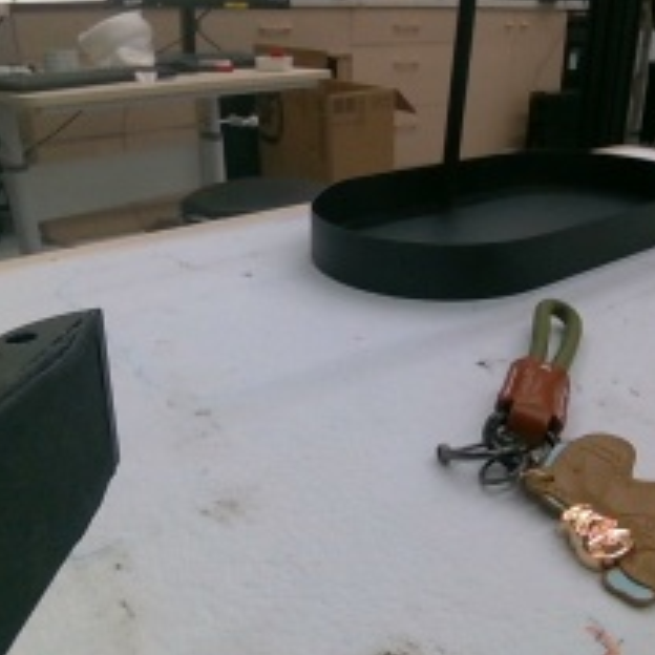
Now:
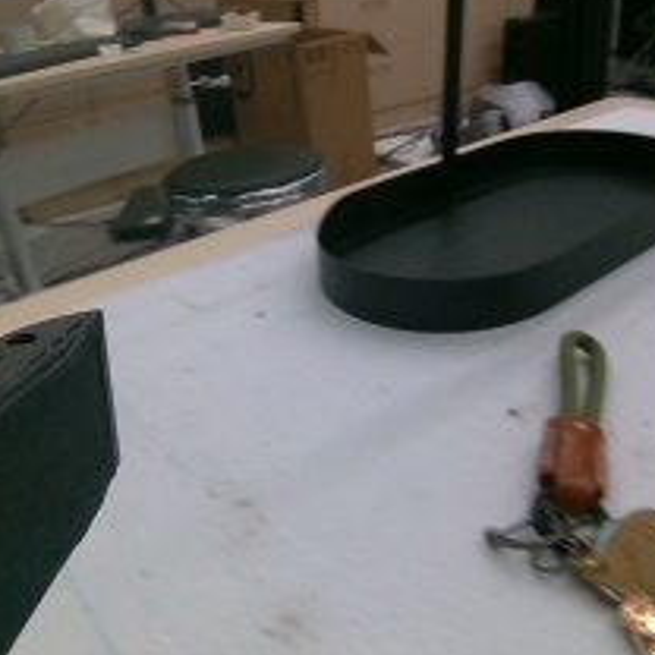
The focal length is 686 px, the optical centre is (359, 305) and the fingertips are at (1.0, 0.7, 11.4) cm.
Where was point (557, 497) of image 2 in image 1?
[513, 423]
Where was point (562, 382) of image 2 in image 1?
[532, 339]
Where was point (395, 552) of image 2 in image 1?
[344, 460]
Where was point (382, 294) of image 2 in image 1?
[367, 260]
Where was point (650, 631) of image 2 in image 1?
[589, 534]
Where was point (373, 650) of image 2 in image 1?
[306, 533]
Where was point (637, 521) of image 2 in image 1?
[589, 441]
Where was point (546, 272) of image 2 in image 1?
[533, 254]
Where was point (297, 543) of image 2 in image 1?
[248, 446]
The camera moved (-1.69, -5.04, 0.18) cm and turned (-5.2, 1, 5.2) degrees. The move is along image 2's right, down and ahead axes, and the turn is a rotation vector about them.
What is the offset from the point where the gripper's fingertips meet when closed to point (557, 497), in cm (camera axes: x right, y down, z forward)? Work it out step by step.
Match in image 1: (513, 423)
Lens distortion: small
Without the rotation = (513, 423) rotated by (5.2, -1, -5.2) degrees = (506, 346)
Disparity in y = 346 - 497 = -151 px
Pixels from centre = 346 - 305 = 41 px
Depth = (focal length · move down - pixels from centre · move ahead) / disparity = (686 · (-5.04) - 41 · 0.18) / (-151) = (-3457.44 - 7.38) / (-151) = -3464.82 / (-151) = 22.9 cm
Right of the camera = (x - centre x) · depth / focal length = (557 - 359) · 22.9 / 686 = 6.6 cm
Down from the camera = (y - centre y) · depth / focal length = (497 - 305) · 22.9 / 686 = 6.4 cm
Offset = (right, down, depth) - fingertips = (6.6, 6.4, 22.9) - (1.0, 0.7, 11.4) = (5.6, 5.7, 11.5) cm
Would the fingertips close on that exact spot? no
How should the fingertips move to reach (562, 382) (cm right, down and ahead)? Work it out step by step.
Match in image 1: (532, 339)
Lens distortion: small
Without the rotation = (532, 339) rotated by (5.2, -1, -5.2) degrees = (519, 262)
Disparity in y = 262 - 382 = -120 px
Pixels from centre = 262 - 305 = -43 px
Depth = (focal length · move down - pixels from centre · move ahead) / disparity = (686 · (-5.04) - (-43) · 0.18) / (-120) = (-3457.44 - (-7.74)) / (-120) = -3449.7 / (-120) = 28.7 cm
Right of the camera = (x - centre x) · depth / focal length = (562 - 359) · 28.7 / 686 = 8.5 cm
Down from the camera = (y - centre y) · depth / focal length = (382 - 305) · 28.7 / 686 = 3.2 cm
Offset = (right, down, depth) - fingertips = (8.5, 3.2, 28.7) - (1.0, 0.7, 11.4) = (7.5, 2.5, 17.3) cm
Would the fingertips close on that exact spot? no
